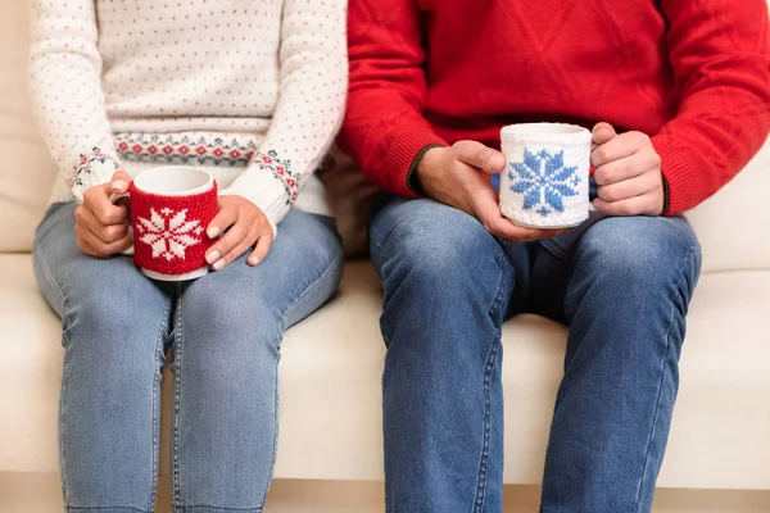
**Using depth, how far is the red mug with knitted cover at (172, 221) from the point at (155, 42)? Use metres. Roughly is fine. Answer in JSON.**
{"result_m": 0.3}

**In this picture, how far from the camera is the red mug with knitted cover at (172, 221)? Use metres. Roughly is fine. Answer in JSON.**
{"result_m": 1.3}

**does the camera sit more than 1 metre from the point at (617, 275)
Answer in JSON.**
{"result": true}

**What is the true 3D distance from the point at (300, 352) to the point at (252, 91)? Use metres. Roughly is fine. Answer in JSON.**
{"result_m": 0.3}

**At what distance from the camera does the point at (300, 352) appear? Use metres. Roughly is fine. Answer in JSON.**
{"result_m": 1.4}

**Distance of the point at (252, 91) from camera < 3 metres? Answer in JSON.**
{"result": true}

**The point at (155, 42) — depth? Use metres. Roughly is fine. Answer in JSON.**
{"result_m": 1.6}

